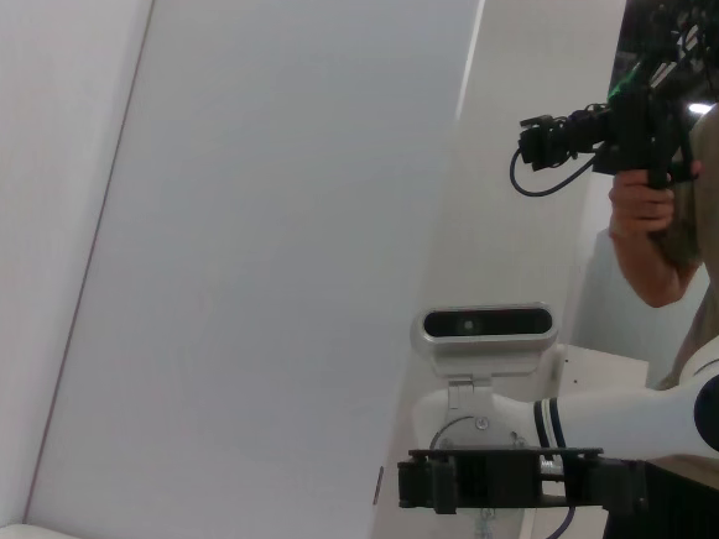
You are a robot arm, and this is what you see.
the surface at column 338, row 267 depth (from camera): 0.868m
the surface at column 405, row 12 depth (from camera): 0.903m
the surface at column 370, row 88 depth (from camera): 0.895m
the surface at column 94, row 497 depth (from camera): 0.851m
